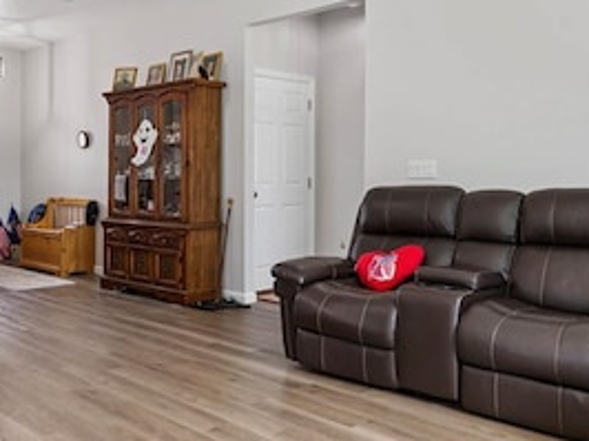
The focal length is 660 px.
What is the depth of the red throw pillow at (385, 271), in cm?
357.8
